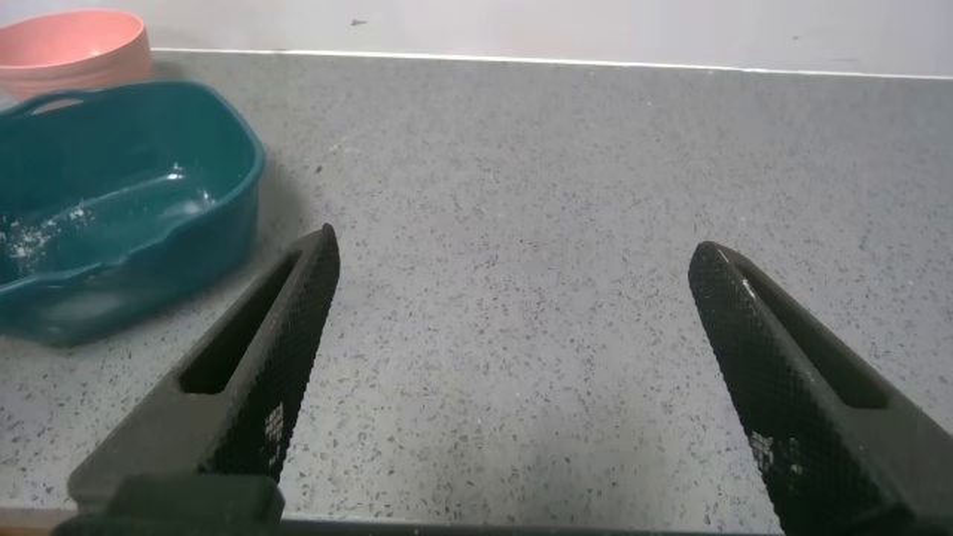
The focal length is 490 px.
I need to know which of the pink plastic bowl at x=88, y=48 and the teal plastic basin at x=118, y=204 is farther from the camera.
pink plastic bowl
